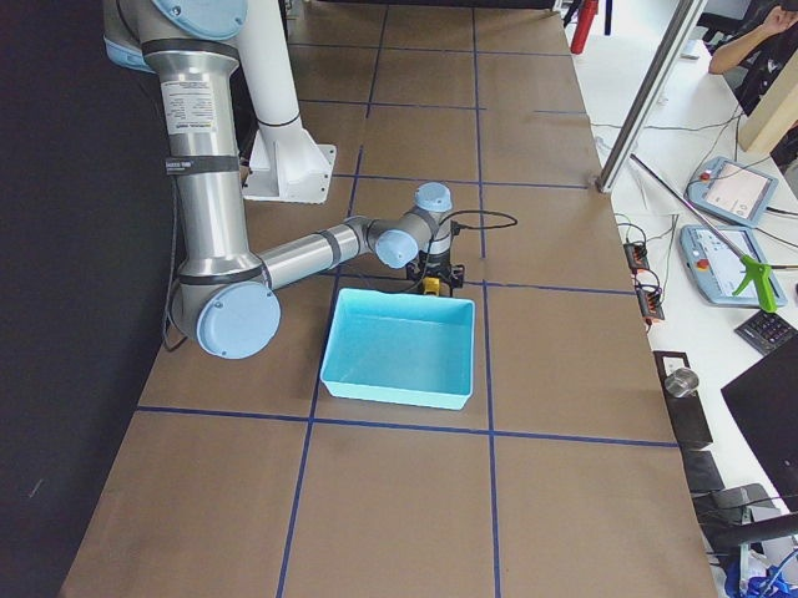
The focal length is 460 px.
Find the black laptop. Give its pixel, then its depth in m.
(763, 399), 0.896 m
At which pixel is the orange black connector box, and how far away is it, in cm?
(636, 254), 138.0 cm
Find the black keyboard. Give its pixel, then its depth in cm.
(763, 332), 126.2 cm
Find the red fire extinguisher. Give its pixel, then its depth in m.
(585, 18), 2.013 m
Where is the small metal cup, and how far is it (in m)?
(682, 381), 1.091 m
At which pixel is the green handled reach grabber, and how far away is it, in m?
(758, 272), 1.236 m
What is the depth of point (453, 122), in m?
1.643
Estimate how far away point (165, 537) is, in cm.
89.1
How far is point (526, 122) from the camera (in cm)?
164.5
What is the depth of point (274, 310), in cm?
67.8
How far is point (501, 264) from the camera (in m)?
1.274
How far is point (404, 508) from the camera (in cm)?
91.8
